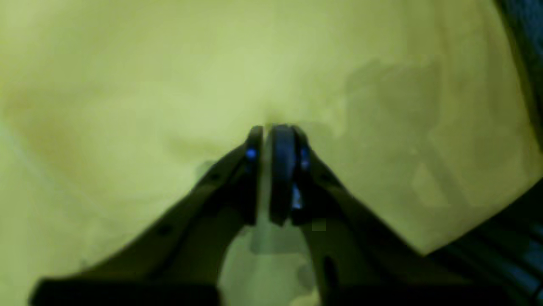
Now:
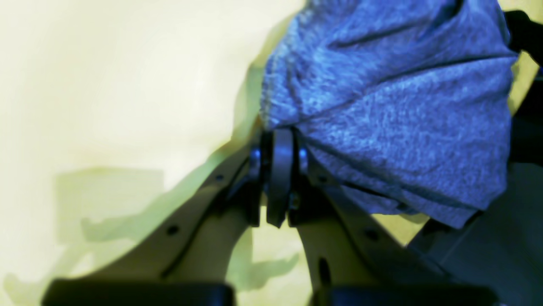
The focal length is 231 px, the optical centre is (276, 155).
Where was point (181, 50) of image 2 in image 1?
out of view
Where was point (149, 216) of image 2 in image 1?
[143, 37]
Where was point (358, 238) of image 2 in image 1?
on the gripper
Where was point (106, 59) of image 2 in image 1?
out of view
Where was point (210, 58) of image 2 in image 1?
out of view
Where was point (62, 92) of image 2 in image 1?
out of view
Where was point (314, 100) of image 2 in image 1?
out of view
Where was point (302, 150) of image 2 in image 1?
on the gripper
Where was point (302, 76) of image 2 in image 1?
out of view
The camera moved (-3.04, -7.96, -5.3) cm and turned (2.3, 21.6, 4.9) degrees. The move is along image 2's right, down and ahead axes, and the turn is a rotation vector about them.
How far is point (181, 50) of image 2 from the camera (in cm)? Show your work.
Match in image 1: out of view, so can't triangulate
Estimated depth ≈ 12.2 cm
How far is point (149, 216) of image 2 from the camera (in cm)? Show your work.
Match in image 1: (143, 37)
Lens distortion: small
Without the rotation = (143, 37) rotated by (-2.3, -21.6, -4.9) degrees = (-24, 25)
Disparity in y = 25 - 216 = -191 px
Pixels from centre = 25 - 155 = -130 px
Depth = (focal length · move down - pixels from centre · move ahead) / disparity = (231 · (-7.96) - (-130) · (-5.3)) / (-191) = (-1838.76 - 689) / (-191) = -2527.76 / (-191) = 13.2 cm
